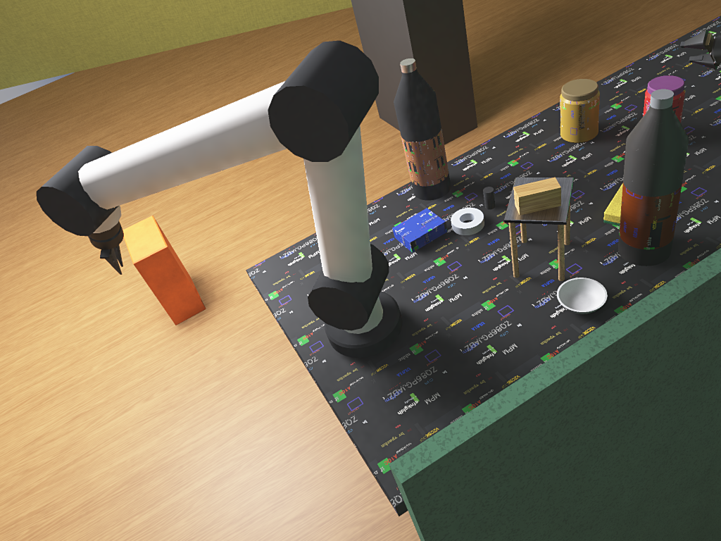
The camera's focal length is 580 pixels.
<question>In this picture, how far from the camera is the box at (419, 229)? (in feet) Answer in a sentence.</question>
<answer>I'd say 4.0 feet.</answer>
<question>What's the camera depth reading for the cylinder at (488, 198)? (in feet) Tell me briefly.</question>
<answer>Roughly 4.0 feet from the viewpoint.</answer>
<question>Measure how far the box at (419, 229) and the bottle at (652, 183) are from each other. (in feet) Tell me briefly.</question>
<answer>Somewhere around 1.5 feet.</answer>
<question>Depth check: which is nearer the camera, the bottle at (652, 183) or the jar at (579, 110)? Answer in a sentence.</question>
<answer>The bottle is closer to the camera.</answer>
